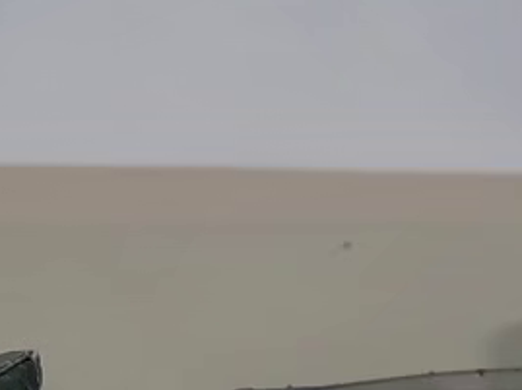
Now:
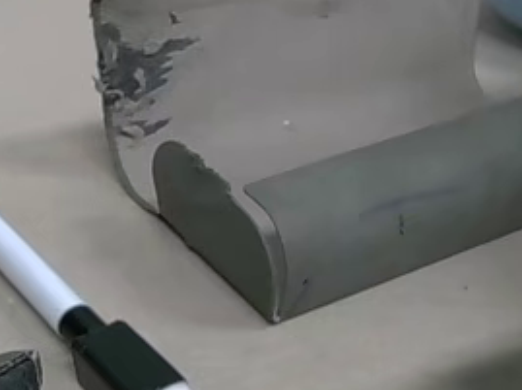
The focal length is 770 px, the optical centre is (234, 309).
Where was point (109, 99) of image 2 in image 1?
out of view
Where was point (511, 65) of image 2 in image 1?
out of view
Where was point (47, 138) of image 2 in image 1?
out of view
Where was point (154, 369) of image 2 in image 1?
out of view
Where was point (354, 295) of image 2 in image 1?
out of view
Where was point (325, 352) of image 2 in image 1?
out of view
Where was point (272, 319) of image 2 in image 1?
out of view
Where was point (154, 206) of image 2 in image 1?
out of view
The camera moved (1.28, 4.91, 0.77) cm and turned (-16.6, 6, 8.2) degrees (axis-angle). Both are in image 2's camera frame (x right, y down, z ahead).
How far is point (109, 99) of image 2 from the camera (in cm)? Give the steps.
In image 1: out of view, so can't triangulate
Depth ≈ 22.8 cm
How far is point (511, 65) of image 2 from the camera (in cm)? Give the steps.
In image 1: out of view, so can't triangulate
Depth ≈ 32.4 cm
